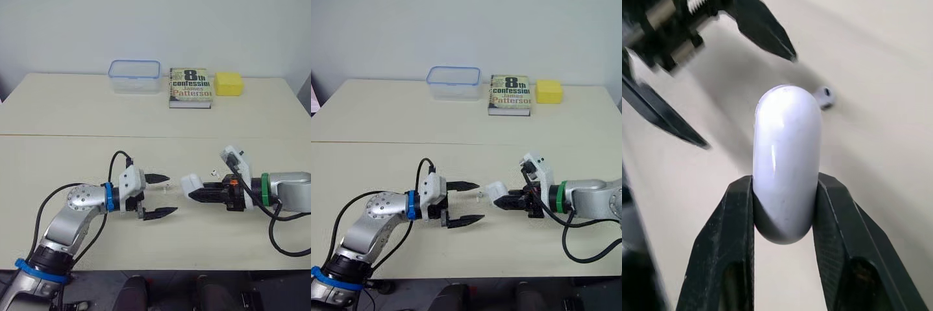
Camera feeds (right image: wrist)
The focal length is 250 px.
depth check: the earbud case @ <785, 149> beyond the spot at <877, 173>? nope
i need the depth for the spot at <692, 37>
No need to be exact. 18 centimetres
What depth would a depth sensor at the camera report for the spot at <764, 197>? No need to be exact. 8 centimetres
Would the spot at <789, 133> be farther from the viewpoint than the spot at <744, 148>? nope
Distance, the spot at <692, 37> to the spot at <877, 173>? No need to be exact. 16 centimetres
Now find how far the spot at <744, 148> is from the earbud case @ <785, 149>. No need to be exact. 15 centimetres
